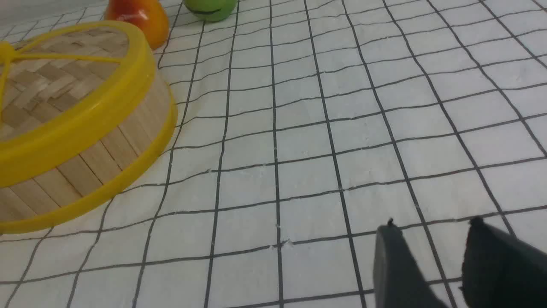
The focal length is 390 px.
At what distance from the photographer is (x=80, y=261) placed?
302mm

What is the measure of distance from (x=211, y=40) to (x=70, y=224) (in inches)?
11.67

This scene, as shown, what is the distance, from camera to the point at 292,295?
0.246 meters

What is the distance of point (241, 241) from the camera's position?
0.283m

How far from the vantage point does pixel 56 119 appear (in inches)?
11.59

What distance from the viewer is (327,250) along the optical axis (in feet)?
0.859

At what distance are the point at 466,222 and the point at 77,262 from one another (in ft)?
0.932

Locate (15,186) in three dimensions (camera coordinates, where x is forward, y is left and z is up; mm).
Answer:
(303, 202, -23)

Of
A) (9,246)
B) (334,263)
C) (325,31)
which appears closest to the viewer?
(334,263)

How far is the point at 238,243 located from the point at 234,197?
4.4 cm

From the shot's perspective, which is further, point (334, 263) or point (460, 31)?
point (460, 31)

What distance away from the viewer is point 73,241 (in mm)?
319

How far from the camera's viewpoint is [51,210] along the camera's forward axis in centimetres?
32.5

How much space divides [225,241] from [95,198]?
13.4 cm

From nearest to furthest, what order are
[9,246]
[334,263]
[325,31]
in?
[334,263] < [9,246] < [325,31]

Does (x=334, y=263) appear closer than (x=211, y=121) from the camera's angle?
Yes

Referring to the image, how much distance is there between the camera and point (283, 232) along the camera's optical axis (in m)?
0.281

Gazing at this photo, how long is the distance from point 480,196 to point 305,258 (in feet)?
0.414

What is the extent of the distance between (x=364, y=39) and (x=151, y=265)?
32.1 centimetres

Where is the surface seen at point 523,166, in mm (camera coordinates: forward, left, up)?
(273, -175, -7)

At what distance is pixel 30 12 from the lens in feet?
2.559

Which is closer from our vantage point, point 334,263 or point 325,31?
point 334,263

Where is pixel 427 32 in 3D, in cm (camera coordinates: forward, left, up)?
(41.5, -16.3, 13.3)
